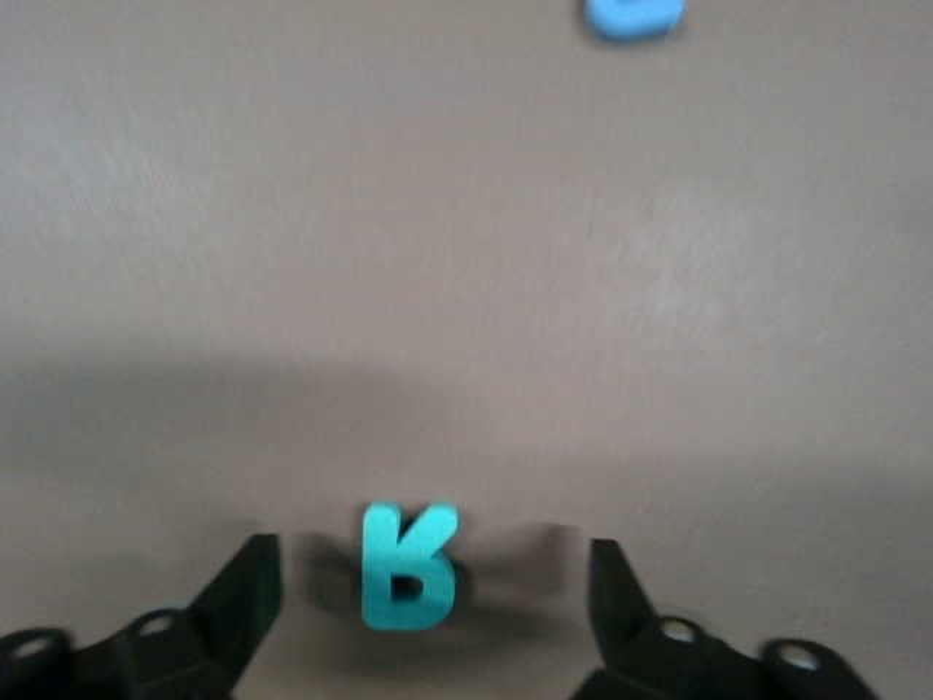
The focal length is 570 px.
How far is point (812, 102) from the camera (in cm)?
16.0
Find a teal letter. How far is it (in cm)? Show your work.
Location: (407, 569)
Edges: (407, 631), (409, 525)
Size in the image = √((409 - 407)² + (631 - 525)²) = 106 px
Physical size ≈ 3.0 cm
Distance = focal length × physical size / size in the image = 570 × 3.0 / 106 = 16.1 cm
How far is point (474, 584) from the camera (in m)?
0.16
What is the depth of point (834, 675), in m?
0.09
